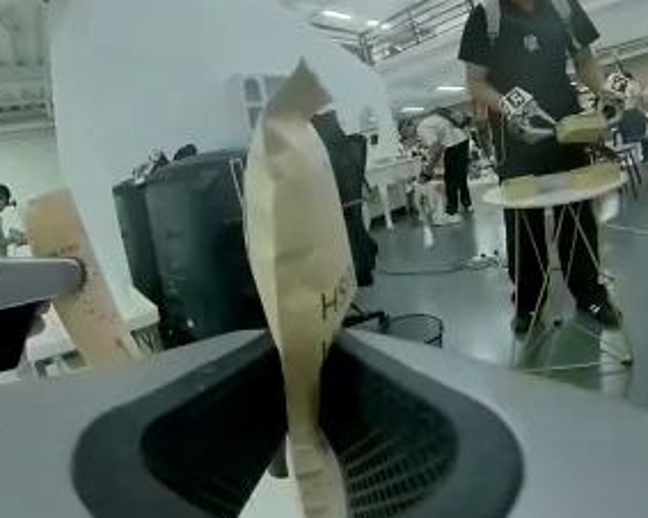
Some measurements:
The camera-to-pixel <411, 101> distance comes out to 6.13 meters.
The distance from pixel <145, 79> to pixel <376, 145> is 2.90 meters.
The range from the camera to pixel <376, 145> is 4.26 meters.
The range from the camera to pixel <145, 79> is 2.31 meters.
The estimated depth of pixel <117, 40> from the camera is 2.11 meters.
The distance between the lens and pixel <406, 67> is 5.71 meters.
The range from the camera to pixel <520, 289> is 1.55 meters.
